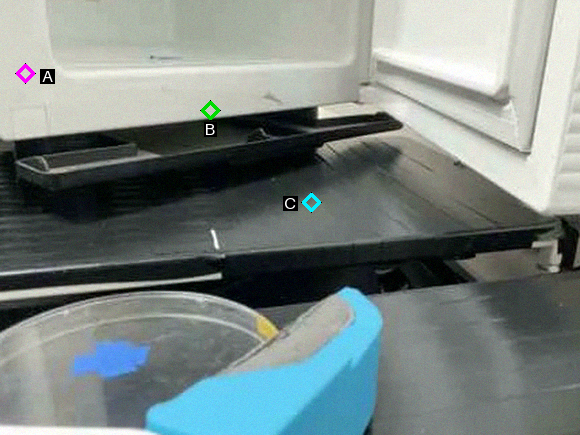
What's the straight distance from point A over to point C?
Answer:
171 mm
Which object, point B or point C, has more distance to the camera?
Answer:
Point B
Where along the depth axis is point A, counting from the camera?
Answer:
330 mm
